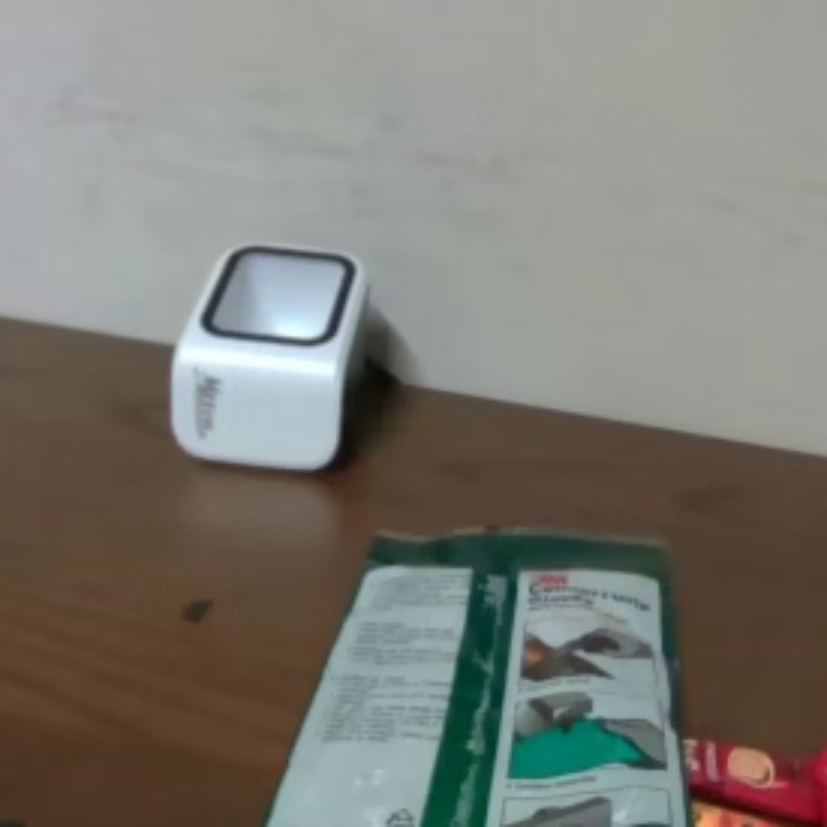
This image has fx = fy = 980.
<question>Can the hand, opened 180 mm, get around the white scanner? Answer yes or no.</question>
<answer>Yes</answer>
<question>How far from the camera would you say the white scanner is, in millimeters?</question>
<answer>498 mm</answer>
